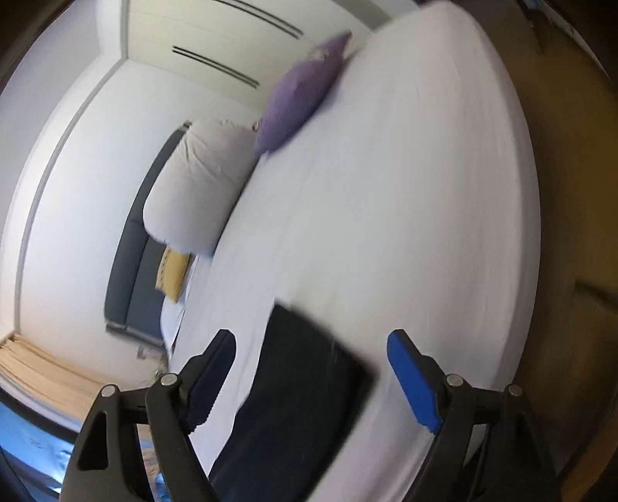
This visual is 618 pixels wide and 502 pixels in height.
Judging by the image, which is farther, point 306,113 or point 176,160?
point 176,160

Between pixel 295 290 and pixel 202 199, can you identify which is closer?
pixel 295 290

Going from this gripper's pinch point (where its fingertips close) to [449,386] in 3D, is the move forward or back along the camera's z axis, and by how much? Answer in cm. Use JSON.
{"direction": "back", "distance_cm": 6.0}

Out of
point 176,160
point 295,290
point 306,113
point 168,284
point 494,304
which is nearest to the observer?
point 494,304

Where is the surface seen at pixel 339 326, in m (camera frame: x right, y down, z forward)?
(0.031, 0.066, 0.258)

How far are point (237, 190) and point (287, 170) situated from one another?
1.614ft

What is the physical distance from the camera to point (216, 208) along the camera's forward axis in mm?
963

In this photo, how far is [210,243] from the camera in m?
1.007

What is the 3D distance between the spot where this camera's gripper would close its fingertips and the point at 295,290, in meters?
0.232

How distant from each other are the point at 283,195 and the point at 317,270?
0.293 m

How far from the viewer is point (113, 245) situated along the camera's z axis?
1.690 m

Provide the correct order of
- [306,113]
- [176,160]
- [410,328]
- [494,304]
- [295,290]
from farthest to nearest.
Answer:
1. [176,160]
2. [306,113]
3. [295,290]
4. [410,328]
5. [494,304]

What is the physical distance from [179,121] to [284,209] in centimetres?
227.7

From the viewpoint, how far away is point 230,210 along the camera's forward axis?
1013mm

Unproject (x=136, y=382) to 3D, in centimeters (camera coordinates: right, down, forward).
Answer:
(-191.8, 125.6, 186.4)

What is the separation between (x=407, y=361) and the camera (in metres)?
0.092

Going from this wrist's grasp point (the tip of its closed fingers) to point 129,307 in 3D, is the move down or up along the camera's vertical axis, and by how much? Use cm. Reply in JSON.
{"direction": "down", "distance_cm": 35.4}

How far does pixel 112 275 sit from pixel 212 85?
2.097 metres

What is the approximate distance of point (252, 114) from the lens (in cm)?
203.4

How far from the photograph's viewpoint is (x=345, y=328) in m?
0.251

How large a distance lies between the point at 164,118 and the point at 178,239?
1854mm

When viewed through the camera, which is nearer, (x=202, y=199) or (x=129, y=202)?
(x=202, y=199)

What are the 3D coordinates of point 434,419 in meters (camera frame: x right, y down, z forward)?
(0.042, 0.052, 0.062)

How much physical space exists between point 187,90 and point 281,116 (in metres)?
2.178

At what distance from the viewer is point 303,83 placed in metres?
0.498

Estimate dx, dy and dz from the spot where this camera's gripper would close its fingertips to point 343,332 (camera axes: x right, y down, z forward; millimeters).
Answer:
(33, 34, 122)

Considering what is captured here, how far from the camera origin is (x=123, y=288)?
5.749 ft
